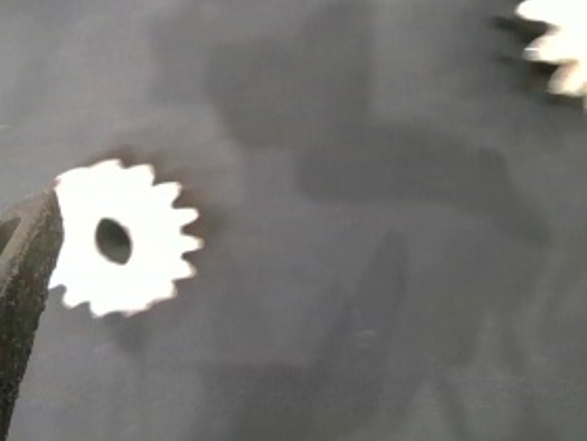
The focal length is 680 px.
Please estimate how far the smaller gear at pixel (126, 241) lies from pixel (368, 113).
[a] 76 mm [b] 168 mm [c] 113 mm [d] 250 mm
[a]
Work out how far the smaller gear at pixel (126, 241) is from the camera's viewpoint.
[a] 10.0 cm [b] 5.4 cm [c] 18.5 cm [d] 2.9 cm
[c]
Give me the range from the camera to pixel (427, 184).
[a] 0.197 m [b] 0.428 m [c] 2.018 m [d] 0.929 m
[a]
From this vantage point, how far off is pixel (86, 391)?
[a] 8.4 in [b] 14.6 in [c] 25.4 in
[a]
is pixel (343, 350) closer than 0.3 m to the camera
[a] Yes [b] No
[a]
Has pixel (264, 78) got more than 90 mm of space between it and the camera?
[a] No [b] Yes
[b]
